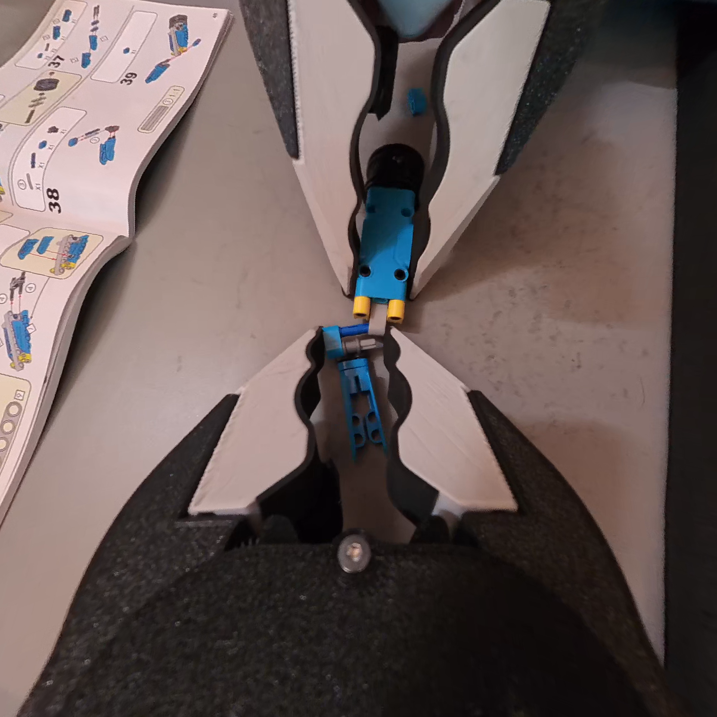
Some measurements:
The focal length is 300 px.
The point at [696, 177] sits 16.6 cm from the camera.
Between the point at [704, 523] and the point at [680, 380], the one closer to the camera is the point at [704, 523].
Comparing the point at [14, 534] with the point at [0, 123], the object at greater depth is the point at [0, 123].
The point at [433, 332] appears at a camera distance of 15.6 cm.
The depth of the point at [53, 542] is 13.4 cm.
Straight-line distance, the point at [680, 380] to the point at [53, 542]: 29.8 cm.
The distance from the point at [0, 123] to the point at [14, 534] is 22.4 cm.
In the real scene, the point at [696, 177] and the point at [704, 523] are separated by 17.9 cm, point to point.
